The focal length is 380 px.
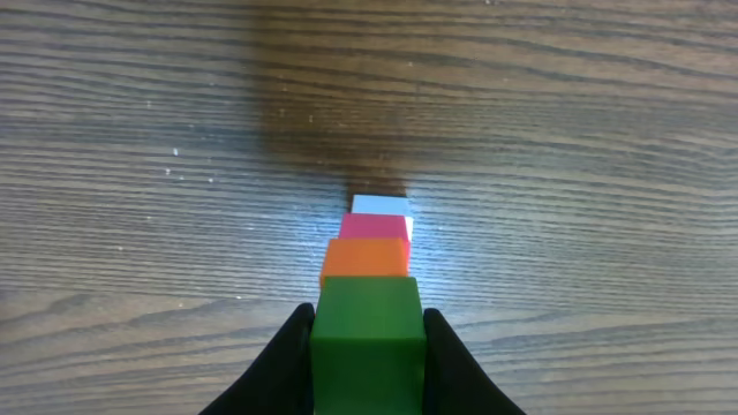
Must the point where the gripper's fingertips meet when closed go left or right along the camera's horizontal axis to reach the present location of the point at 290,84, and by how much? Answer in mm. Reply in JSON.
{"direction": "left", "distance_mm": 34}

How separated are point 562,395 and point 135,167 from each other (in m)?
0.27

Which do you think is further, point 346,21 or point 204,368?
point 204,368

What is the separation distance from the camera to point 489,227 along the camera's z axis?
187mm

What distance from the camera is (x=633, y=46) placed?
158 millimetres

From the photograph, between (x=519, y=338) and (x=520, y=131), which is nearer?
(x=520, y=131)

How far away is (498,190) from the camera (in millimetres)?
181

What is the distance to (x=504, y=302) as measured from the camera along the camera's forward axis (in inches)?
7.93

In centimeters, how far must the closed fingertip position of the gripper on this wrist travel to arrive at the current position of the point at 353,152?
9.5

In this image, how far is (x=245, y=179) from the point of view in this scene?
0.18m

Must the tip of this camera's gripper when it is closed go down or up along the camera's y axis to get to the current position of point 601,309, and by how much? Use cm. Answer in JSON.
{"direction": "down", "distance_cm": 2.2}

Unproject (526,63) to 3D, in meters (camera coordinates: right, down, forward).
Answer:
(0.068, -0.063, 0.161)

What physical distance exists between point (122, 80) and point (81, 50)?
2.0 centimetres

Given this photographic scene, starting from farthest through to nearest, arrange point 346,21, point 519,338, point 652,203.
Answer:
point 519,338
point 652,203
point 346,21

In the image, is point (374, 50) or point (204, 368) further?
point (204, 368)

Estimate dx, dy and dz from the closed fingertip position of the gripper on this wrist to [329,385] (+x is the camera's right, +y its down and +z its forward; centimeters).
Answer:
(-0.7, 0.0, -3.3)

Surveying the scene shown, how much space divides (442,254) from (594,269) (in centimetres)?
8.0

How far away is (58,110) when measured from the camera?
170mm

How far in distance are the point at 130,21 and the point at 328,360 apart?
6.49 inches

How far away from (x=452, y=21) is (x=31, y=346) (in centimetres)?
28.2

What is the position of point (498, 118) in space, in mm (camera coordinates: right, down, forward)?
(59, -42, 169)

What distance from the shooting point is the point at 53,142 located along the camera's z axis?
0.17 metres

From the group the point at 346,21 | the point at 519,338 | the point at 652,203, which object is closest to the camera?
the point at 346,21

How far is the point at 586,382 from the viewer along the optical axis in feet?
0.72

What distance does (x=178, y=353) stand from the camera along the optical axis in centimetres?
21.5

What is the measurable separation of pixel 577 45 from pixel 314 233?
0.473 ft

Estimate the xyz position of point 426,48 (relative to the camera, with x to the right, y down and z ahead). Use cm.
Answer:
(2.5, -6.9, 16.0)
